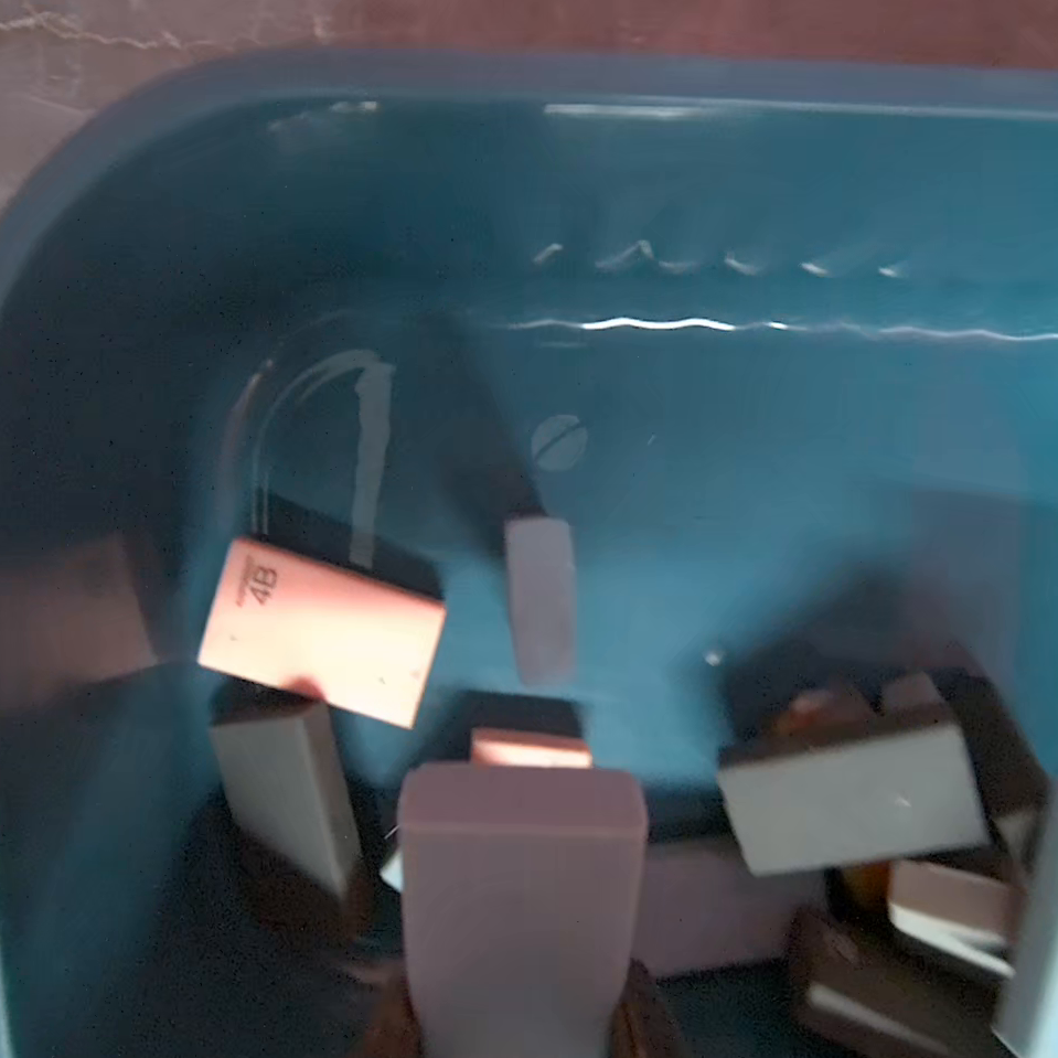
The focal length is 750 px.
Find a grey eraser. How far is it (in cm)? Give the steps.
Position in the image: (535, 538)
Opposite edges: (537, 516), (547, 684)
Size in the image = sqrt((547 - 537)^2 + (684 - 516)^2) = 168 px
Actual size ≈ 2.5 cm
Distance from the camera = focal length * actual size / size in the image = 750 * 2.5 / 168 = 11.2 cm
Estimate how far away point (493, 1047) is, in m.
0.082
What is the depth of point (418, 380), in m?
0.153
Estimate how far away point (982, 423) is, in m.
0.162
